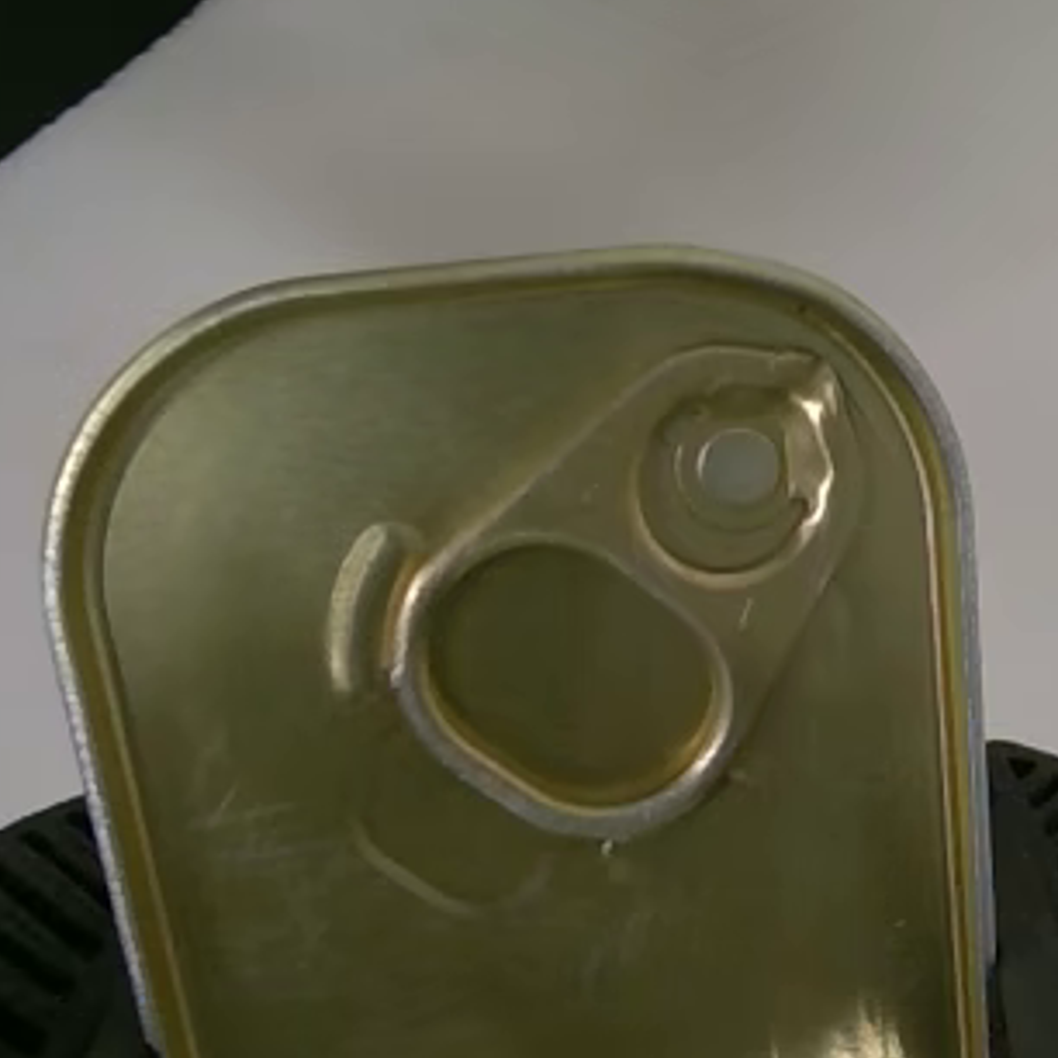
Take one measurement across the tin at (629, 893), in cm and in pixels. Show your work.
Real size ~ 5.5 cm
Endpoints: (122, 922), (985, 874)
Size in the image = sqrt((985 - 122)**2 + (922 - 874)**2) = 864 px
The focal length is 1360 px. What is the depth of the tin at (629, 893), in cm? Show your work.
Distance = focal length * real size / size in the image = 1360 * 5.5 / 864 = 8.7 cm
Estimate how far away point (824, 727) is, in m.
0.087
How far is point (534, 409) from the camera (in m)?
0.083
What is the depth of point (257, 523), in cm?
8.2
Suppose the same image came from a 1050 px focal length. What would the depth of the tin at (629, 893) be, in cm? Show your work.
Distance = focal length * real size / size in the image = 1050 * 5.5 / 864 = 6.7 cm
